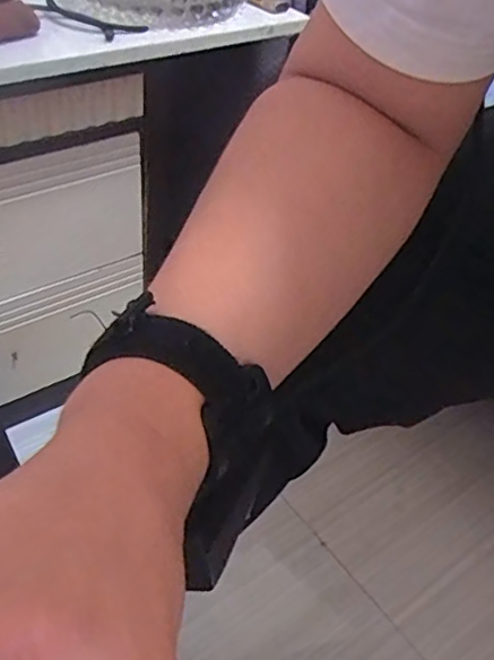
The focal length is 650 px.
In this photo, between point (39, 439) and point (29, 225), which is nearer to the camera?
point (29, 225)

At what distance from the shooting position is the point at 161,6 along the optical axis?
58.7 centimetres

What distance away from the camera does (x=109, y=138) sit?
662 mm

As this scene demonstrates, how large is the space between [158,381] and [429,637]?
63.4 centimetres

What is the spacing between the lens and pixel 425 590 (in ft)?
2.495

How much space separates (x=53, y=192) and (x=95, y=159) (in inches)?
2.20

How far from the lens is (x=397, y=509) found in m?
0.838

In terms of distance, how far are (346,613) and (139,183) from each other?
0.526 meters

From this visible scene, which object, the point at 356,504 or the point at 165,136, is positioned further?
the point at 356,504

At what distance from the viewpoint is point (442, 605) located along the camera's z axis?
2.464ft

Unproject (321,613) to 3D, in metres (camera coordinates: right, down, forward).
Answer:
(0.079, 0.304, 0.716)

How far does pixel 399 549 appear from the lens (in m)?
0.796

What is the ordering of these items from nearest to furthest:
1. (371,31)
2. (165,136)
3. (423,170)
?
(371,31), (423,170), (165,136)

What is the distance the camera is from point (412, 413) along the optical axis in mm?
462

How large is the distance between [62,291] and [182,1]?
1.123 feet

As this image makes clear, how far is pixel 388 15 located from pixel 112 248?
0.540m

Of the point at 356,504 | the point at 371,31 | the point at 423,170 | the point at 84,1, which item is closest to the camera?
the point at 371,31

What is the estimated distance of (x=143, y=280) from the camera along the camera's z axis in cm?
81.5

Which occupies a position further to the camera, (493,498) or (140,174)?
(493,498)

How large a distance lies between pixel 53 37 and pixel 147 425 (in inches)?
19.20

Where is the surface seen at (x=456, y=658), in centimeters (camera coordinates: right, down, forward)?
(21.8, 34.4, 70.9)

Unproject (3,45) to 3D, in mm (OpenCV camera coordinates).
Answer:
(-210, -245, 539)

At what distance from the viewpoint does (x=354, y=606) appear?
2.394 ft
